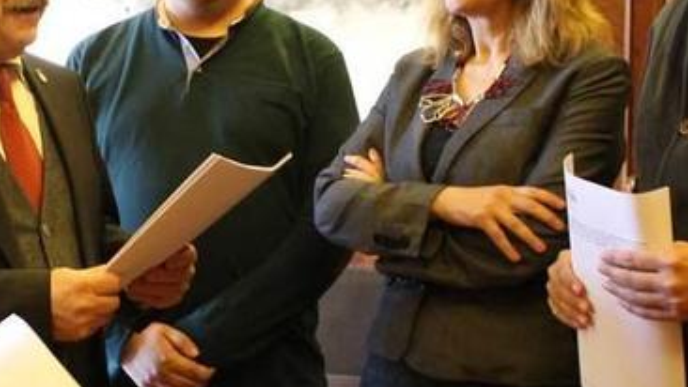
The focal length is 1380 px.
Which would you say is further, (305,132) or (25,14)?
(305,132)

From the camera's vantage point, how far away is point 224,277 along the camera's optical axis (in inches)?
93.5

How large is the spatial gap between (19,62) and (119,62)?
0.50m

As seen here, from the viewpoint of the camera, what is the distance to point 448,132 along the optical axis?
2110 mm

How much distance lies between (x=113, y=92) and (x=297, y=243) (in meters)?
0.45

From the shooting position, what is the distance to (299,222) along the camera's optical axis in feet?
7.77

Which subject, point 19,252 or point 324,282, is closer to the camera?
point 19,252

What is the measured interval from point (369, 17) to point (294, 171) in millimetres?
2518

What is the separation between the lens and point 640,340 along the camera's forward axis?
1.63 m

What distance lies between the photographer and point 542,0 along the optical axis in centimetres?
204

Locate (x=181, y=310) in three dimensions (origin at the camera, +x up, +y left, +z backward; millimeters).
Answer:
(-203, 280, -2371)

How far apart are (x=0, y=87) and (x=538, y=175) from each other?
0.77 m

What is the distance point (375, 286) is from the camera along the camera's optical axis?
14.7ft

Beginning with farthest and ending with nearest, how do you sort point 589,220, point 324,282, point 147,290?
1. point 324,282
2. point 147,290
3. point 589,220

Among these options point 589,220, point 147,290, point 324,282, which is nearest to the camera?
point 589,220

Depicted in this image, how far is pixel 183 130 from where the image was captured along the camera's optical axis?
94.7 inches

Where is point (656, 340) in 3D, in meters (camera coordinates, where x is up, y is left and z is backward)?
(-0.17, -0.35, -1.60)

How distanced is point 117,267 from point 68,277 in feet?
0.22

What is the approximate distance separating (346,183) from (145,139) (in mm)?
471

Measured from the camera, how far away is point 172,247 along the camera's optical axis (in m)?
1.84

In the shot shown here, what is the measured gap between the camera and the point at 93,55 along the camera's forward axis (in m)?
2.54

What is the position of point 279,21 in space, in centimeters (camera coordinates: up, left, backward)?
(31, 12, -252)

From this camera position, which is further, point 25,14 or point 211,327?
point 211,327
